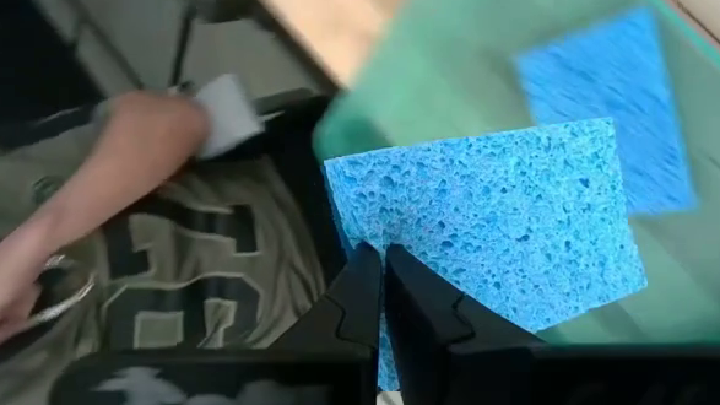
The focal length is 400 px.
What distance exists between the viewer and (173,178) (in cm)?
61.0

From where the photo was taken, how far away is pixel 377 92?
317 mm

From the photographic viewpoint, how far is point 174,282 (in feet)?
1.989

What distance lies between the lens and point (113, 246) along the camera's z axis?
57.2cm

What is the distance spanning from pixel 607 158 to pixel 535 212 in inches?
1.42

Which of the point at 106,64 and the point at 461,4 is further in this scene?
the point at 106,64

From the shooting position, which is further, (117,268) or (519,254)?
(117,268)

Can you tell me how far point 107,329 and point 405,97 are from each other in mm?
580

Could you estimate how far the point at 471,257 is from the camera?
4.56 inches

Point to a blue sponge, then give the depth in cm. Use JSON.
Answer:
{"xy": [499, 225], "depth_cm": 11.9}

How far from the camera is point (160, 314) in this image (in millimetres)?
603

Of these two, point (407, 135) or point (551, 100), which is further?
point (407, 135)

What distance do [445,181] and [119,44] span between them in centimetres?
249.2

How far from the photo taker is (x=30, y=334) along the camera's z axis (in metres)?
0.560

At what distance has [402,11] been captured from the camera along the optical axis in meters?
0.277

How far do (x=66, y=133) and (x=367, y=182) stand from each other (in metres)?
0.579

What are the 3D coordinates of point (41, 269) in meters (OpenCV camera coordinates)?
(-0.436, 0.091, 0.531)

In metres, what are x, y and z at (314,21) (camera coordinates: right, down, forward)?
(-0.038, -0.150, 0.327)
